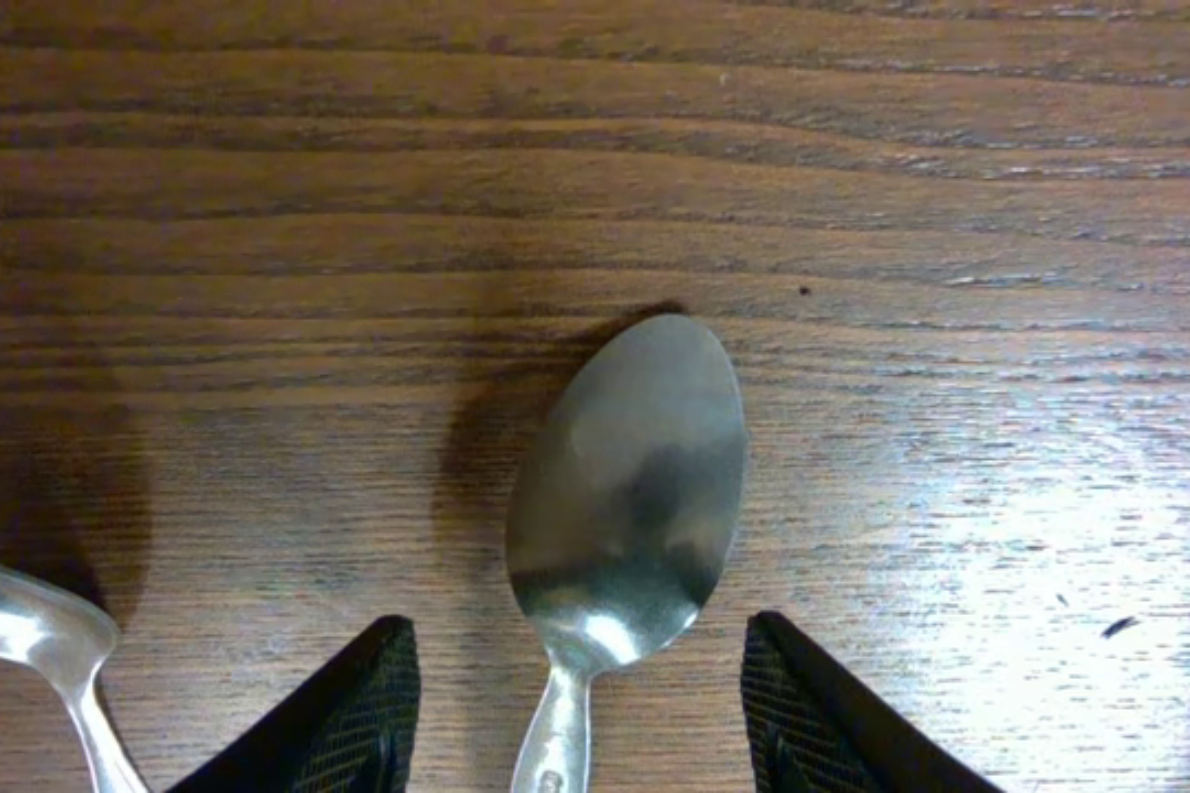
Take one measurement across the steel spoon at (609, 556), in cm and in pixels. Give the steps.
Physical size ≈ 3.0 cm
Edges: (505, 530), (716, 583)
Size in the image = √((716 - 505)² + (583 - 530)²) = 218 px
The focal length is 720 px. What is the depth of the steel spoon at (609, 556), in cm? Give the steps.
Distance from the camera = focal length × physical size / size in the image = 720 × 3.0 / 218 = 9.9 cm
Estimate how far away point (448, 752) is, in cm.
11.7
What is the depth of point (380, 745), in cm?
8.0
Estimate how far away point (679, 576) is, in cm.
9.6
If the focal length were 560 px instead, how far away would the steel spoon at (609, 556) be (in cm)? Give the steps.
Distance from the camera = focal length × physical size / size in the image = 560 × 3.0 / 218 = 7.7 cm
